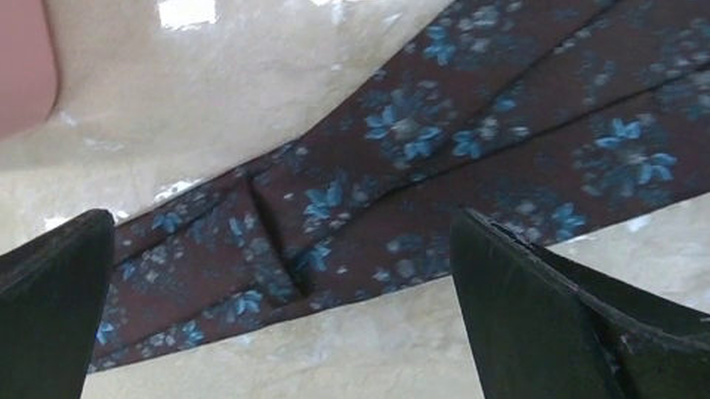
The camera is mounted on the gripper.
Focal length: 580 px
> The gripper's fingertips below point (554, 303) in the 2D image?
no
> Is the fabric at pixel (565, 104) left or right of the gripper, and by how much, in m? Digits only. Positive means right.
+0.095
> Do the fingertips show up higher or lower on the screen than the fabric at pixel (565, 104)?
lower
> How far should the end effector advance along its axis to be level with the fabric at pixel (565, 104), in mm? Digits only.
54
